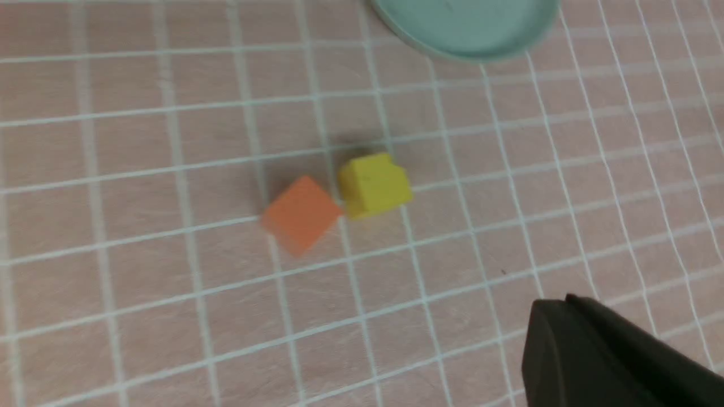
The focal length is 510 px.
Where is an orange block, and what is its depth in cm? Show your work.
Position in the image: (300, 211)
Opposite edges: (276, 238), (326, 192)
Size in the image = sqrt((326 - 276)^2 + (238 - 192)^2) = 68 px
Real size: about 4.2 cm
Distance = focal length * real size / size in the image = 510 * 4.2 / 68 = 31.5 cm
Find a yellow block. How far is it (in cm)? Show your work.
Position in the image: (373, 183)
Opposite edges: (340, 194), (406, 174)
Size in the image = sqrt((406 - 340)^2 + (194 - 174)^2) = 69 px
Real size: about 4.6 cm
Distance = focal length * real size / size in the image = 510 * 4.6 / 69 = 34.0 cm
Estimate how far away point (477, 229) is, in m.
0.381
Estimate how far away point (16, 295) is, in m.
0.280
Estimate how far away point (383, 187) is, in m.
0.326
